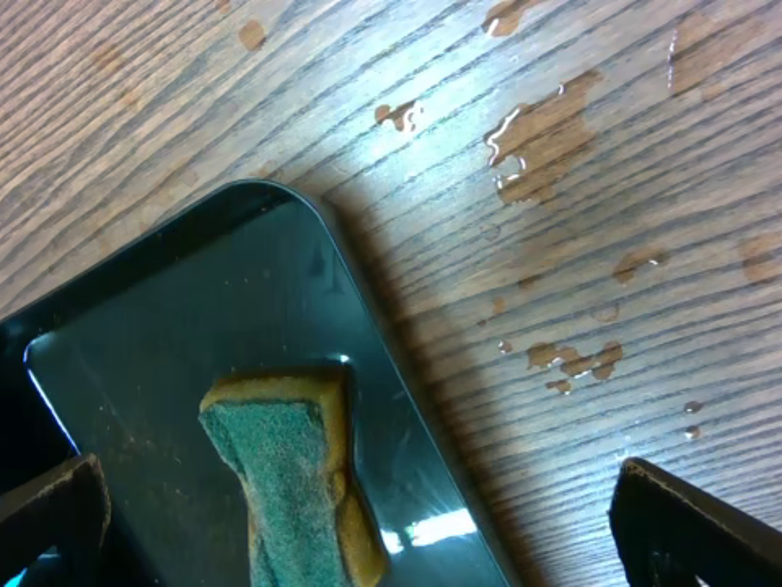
- fingertip-to-black tray located at (166, 326) distance: 6.0 in
